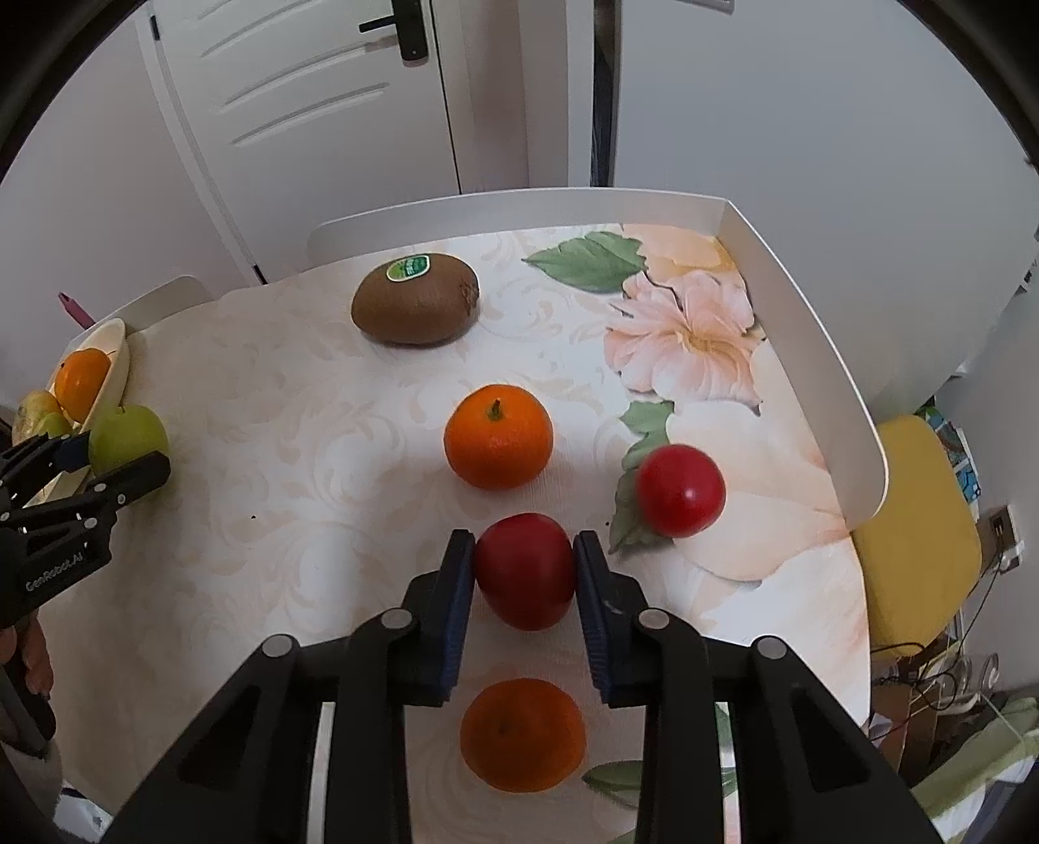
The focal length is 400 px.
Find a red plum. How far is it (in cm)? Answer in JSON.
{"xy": [525, 578], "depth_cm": 10.7}
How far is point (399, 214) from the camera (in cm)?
20.1
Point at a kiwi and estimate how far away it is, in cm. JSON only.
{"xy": [416, 299], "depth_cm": 16.2}
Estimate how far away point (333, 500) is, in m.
0.150
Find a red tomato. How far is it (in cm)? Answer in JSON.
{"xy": [680, 491], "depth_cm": 12.0}
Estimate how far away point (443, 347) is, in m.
0.186
